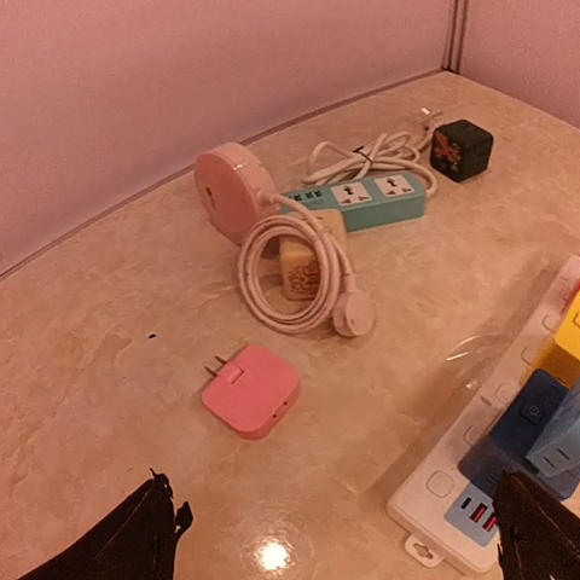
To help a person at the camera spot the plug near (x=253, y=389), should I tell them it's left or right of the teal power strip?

Left.

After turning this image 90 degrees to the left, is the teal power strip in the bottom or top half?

Top.

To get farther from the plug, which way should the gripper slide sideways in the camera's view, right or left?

Right.

